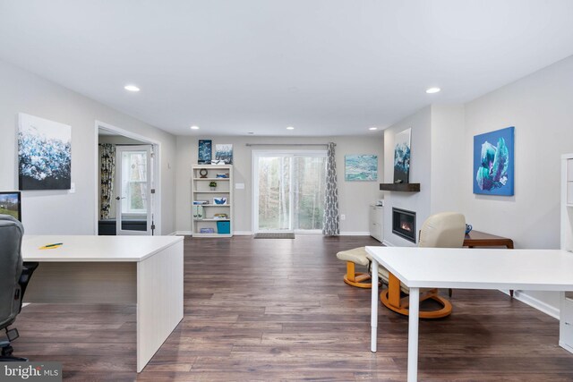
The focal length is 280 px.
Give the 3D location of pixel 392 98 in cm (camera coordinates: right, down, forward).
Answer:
(138, -120, 366)

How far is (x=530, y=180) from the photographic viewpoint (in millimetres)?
2803

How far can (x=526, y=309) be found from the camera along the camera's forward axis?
2.68 metres

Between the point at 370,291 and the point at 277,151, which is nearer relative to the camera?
the point at 370,291

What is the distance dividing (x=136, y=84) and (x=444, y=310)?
3.89m

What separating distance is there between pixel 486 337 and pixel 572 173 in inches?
53.4

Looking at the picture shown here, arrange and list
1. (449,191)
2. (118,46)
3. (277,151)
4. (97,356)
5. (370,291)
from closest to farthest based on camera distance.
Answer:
1. (97,356)
2. (118,46)
3. (370,291)
4. (449,191)
5. (277,151)

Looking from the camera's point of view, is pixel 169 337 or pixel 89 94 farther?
pixel 89 94

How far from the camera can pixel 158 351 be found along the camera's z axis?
198 centimetres

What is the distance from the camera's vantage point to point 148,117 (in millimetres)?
4738

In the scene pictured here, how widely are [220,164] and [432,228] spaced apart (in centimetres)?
492

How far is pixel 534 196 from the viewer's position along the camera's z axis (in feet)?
9.01

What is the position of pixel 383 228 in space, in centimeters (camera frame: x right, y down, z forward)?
(197, 76, 569)

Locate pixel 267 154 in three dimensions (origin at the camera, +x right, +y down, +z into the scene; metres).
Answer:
(-0.45, -0.86, 6.60)

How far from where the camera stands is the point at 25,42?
221 centimetres

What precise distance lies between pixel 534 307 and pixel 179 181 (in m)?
6.46

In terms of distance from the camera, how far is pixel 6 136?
253 centimetres

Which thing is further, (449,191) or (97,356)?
(449,191)

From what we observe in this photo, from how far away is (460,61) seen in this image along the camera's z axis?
8.32 feet

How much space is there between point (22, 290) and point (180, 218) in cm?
512

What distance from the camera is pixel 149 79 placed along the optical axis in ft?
9.82

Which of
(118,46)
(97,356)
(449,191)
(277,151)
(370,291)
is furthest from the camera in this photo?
(277,151)

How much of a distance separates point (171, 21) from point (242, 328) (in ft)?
7.74
